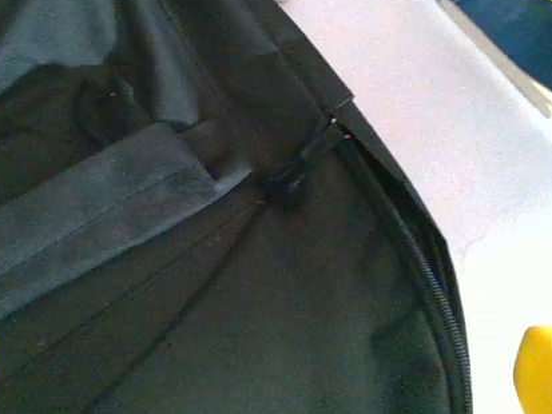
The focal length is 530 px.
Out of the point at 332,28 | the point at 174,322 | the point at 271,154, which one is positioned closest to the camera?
the point at 174,322

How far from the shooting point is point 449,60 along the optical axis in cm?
40.0

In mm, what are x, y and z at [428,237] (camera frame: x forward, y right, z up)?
(268, 75, -14)

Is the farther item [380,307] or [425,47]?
[425,47]

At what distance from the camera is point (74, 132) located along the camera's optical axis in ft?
0.779

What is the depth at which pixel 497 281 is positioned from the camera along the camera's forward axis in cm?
35.9

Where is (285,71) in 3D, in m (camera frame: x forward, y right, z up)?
(0.274, 0.005, 0.072)

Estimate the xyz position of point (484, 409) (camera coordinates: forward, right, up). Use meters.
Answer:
(0.330, 0.123, -0.119)

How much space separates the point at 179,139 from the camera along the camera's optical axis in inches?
9.52

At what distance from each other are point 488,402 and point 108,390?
0.231 m

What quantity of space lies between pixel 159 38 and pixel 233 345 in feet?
0.483

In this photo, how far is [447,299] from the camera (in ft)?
0.845

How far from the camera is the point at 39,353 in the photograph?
212mm

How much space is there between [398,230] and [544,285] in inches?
6.38

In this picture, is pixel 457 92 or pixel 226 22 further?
pixel 457 92

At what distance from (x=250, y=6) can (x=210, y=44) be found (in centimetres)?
3.3

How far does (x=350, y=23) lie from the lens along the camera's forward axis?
14.84 inches

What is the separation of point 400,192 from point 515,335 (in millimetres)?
148

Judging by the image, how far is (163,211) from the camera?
232mm

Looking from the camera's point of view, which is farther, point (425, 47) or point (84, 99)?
point (425, 47)

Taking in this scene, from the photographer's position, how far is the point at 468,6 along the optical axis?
1.381ft

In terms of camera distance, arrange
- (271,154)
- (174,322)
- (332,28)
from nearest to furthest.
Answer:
(174,322) < (271,154) < (332,28)

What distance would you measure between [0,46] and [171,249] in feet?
0.380
